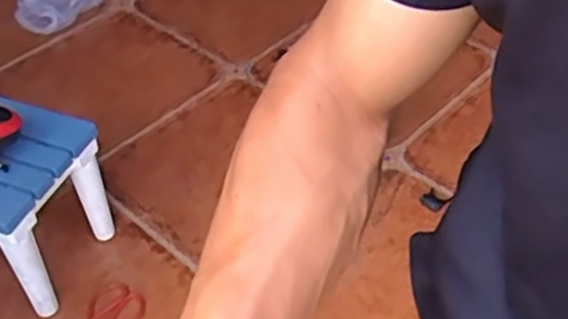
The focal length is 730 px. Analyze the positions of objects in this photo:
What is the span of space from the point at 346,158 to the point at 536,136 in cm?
12.2

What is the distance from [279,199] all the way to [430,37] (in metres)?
0.115

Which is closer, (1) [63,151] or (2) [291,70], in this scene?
(2) [291,70]

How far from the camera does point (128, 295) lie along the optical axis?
1.376 m

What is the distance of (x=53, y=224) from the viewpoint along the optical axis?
1.451 metres

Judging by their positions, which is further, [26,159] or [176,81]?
[176,81]

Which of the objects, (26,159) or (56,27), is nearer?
(26,159)

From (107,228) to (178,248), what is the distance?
0.149m

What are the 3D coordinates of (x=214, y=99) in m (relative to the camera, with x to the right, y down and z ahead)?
(-0.166, -0.143, 1.738)

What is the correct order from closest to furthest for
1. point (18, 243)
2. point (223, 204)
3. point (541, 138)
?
1. point (541, 138)
2. point (223, 204)
3. point (18, 243)

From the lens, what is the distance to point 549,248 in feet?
1.102

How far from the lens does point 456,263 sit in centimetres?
47.5

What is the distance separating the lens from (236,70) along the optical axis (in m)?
1.803

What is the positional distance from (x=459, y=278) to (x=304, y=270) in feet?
0.439

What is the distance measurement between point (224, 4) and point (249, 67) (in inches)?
12.46

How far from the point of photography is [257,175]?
0.400 metres

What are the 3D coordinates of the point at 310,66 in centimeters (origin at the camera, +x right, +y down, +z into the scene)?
(1.5, -5.1, 40.3)

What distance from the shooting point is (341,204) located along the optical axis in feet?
1.301

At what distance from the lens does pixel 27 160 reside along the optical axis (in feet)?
3.992

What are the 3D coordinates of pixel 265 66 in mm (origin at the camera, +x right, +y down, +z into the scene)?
(-46, -236, 1837)

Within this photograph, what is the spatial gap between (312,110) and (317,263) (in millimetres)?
83

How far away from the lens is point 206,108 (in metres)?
1.722

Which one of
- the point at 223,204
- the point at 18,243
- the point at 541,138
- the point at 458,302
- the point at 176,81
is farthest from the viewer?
the point at 176,81
